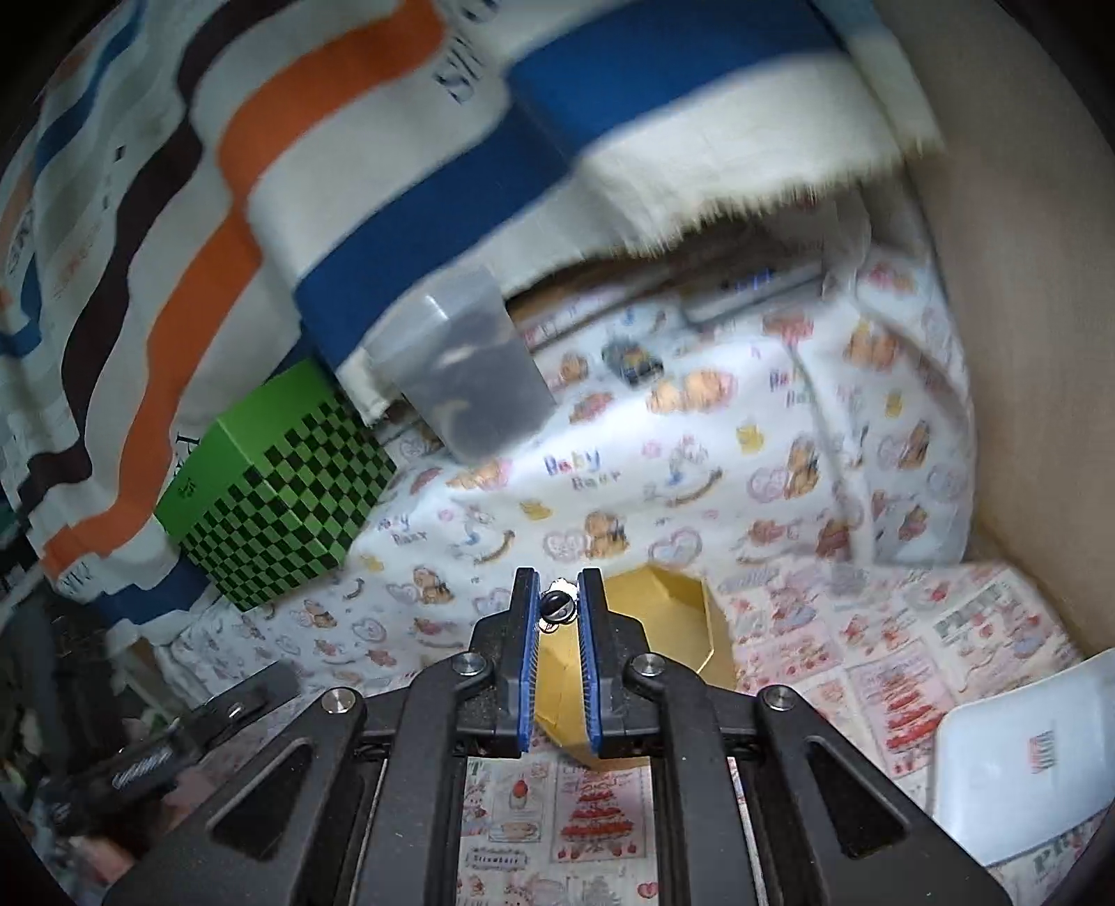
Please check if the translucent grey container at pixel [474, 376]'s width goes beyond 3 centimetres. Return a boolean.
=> true
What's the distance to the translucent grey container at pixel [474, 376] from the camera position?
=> I'd say 23.5 centimetres.
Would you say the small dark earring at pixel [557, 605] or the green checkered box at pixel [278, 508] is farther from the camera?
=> The farther one is the green checkered box.
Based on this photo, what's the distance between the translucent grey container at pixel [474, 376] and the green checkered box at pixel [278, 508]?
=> Straight line: 15.7 centimetres.
